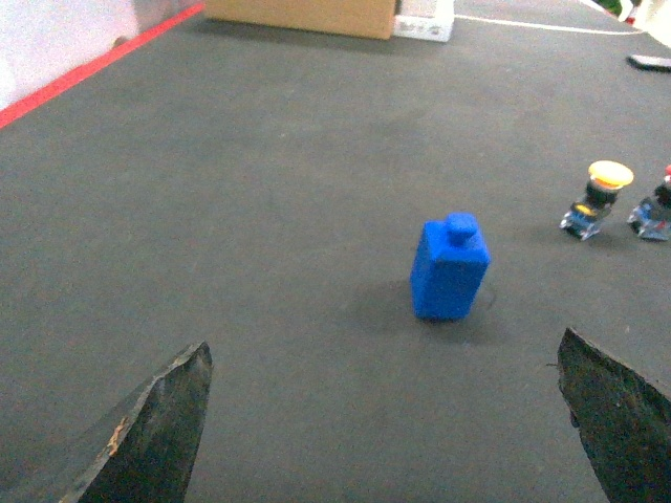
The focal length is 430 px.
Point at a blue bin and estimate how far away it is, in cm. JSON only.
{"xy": [451, 264], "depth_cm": 31.5}
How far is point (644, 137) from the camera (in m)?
0.698
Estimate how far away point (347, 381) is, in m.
0.314
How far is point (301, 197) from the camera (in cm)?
49.0
